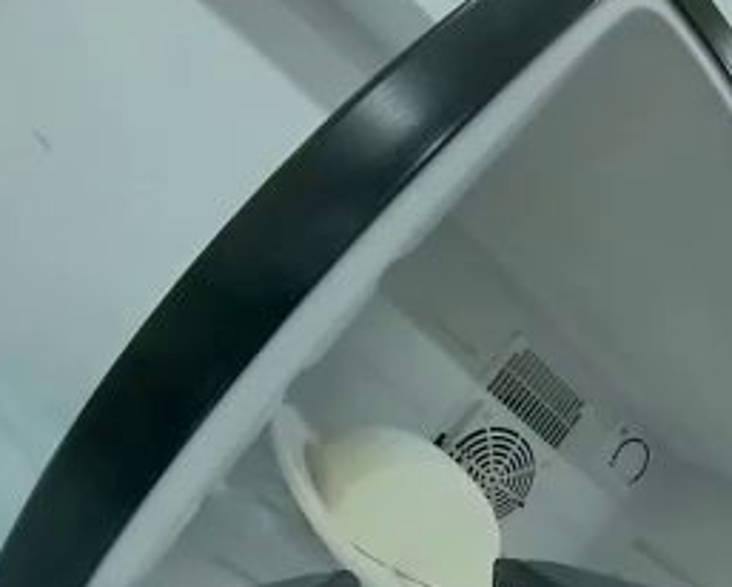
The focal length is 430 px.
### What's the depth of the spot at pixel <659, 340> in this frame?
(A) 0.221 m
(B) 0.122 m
A

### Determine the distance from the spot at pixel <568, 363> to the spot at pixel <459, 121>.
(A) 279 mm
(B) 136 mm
A

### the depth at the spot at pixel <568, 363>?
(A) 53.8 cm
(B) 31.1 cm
B

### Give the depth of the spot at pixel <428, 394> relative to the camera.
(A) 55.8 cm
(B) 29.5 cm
B

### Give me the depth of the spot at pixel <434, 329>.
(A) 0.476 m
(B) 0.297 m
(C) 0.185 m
B

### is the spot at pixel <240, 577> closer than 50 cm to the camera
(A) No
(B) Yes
B

